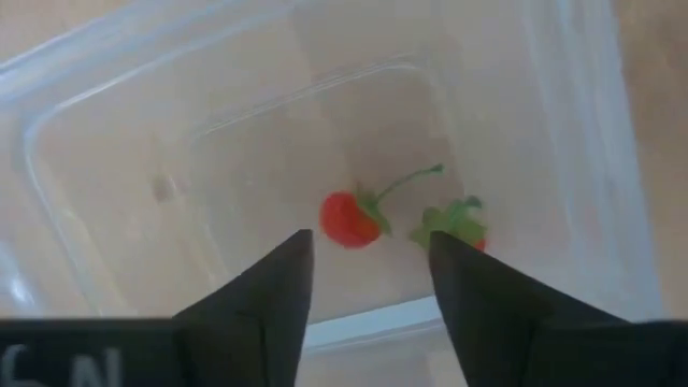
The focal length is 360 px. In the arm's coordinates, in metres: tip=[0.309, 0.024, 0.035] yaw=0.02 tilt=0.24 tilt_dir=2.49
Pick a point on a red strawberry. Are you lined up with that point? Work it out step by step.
Red strawberry: at (355, 224)
Spot straight below the gripper: (387, 217)
Offset right in the image ≈ -0.013 m
Offset up in the image ≈ -0.003 m
Image right, in the arm's axes = (cos(yaw), sin(yaw)) = (cos(0.02), sin(0.02)) = (1.000, 0.020)
Image up, in the arm's axes = (-sin(yaw), cos(yaw)) = (-0.020, 1.000)
Move = offset right × image right + offset up × image up = -0.013 × (1.000, 0.020) + (-0.003) × (-0.020, 1.000) = (-0.013, -0.003) m
Goal = tip + move = (0.309, 0.024) + (-0.013, -0.003) = (0.296, 0.021) m
Distance to move = √((-0.013)² + (-0.003)²) = 0.013 m
Lined up (within 0.02 m)? 0.013 < 0.02, so yes
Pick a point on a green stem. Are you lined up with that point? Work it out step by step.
Green stem: at (438, 168)
Spot straight below the gripper: (387, 217)
Offset right in the image ≈ 0.019 m
Offset up in the image ≈ 0.022 m
Image right, in the arm's axes = (cos(yaw), sin(yaw)) = (cos(0.02), sin(0.02)) = (1.000, 0.020)
Image up, in the arm's axes = (-sin(yaw), cos(yaw)) = (-0.020, 1.000)
Move = offset right × image right + offset up × image up = 0.019 × (1.000, 0.020) + 0.022 × (-0.020, 1.000) = (0.019, 0.022) m
Goal = tip + move = (0.309, 0.024) + (0.019, 0.022) = (0.328, 0.046) m
Distance to move = √(0.019² + 0.022²) = 0.029 m
Lined up (within 0.02 m)? 0.029 ≥ 0.02, so no
